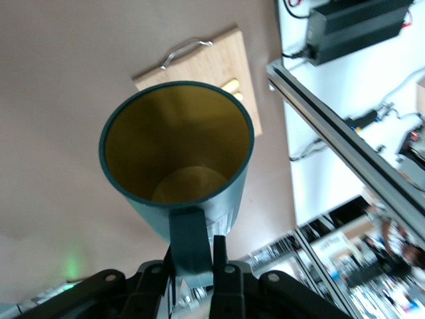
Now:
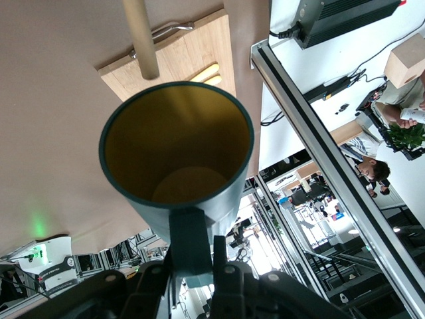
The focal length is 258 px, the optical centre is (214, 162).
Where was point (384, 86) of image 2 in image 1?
[420, 125]
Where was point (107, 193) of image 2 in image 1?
[138, 227]
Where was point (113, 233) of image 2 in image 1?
hidden
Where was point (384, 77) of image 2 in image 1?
[418, 114]
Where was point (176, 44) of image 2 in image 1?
[198, 57]
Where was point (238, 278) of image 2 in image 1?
on the gripper
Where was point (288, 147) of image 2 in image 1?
[327, 197]
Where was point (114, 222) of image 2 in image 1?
hidden
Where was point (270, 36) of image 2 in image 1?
[284, 58]
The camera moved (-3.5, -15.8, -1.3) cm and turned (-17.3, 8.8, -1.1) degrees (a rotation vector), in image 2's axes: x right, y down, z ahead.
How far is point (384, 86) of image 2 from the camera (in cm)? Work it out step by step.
Same point in image 1: (420, 125)
Lens distortion: small
Without the rotation = (420, 125) rotated by (17.3, -8.8, 1.1) degrees = (377, 52)
Parallax in y = 52 − 86 = -34 px
Pixels from centre = 52 − 162 = -110 px
Depth = (focal length × move down − pixels from centre × move ahead) ÷ parallax = (258 × (-15.8) − (-110) × (-1.3)) ÷ (-34) = (-4076.4 − 143) ÷ (-34) = -4219.4 ÷ (-34) = 124.1 cm
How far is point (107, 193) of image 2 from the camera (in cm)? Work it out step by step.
Same point in image 1: (138, 227)
Lens distortion: small
Without the rotation = (138, 227) rotated by (17.3, -8.8, 1.1) degrees = (95, 147)
Parallax in y = 147 − 193 = -46 px
Pixels from centre = 147 − 162 = -15 px
Depth = (focal length × move down − pixels from centre × move ahead) ÷ parallax = (258 × (-15.8) − (-15) × (-1.3)) ÷ (-46) = (-4076.4 − 19.5) ÷ (-46) = -4095.9 ÷ (-46) = 89.0 cm
